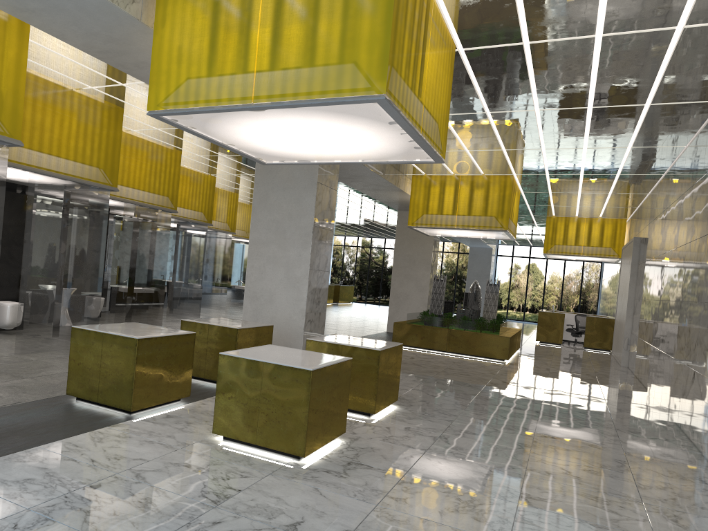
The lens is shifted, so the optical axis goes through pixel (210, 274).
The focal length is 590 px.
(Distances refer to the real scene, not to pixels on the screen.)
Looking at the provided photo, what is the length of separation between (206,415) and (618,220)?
25.2m

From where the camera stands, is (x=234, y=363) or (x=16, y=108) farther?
(x=16, y=108)

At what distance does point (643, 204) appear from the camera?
20841 millimetres

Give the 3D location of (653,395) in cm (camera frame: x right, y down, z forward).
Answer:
(1091, 297, 1454)

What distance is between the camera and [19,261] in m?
16.0

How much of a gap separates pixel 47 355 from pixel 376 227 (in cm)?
3280

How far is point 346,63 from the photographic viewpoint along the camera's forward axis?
246 inches

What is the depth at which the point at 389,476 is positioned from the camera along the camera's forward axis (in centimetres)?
689

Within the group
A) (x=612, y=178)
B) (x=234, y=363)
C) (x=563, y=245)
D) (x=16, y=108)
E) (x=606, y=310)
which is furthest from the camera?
(x=606, y=310)

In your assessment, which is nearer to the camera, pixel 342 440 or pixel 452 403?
pixel 342 440

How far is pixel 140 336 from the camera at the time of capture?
8.49 metres

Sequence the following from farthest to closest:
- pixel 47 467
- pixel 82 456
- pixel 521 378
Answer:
pixel 521 378
pixel 82 456
pixel 47 467

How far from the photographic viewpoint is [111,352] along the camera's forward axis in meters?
8.56

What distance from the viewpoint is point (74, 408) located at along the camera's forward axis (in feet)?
28.3

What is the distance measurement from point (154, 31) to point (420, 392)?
29.4 feet

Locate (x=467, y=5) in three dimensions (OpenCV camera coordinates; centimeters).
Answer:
(332, -346, 761)

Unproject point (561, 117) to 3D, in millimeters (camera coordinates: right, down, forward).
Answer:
(7157, -3193, 12031)

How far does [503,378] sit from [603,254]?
15059 millimetres

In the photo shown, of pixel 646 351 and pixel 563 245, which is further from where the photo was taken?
pixel 563 245

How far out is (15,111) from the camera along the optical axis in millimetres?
9130

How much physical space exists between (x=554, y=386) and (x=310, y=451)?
1061cm

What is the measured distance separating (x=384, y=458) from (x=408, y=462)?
11.6 inches

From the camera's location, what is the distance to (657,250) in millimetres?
16374
